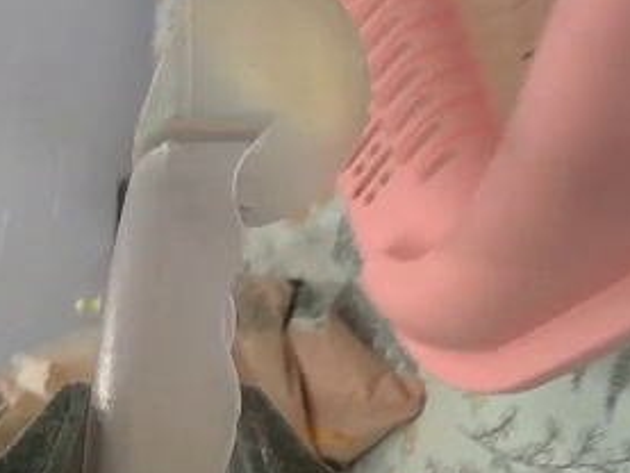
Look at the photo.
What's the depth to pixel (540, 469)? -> 37 cm
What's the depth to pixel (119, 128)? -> 96 cm
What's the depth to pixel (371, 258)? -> 29 cm
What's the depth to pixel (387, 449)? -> 47 cm
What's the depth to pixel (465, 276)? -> 24 cm
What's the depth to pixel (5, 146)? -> 91 cm
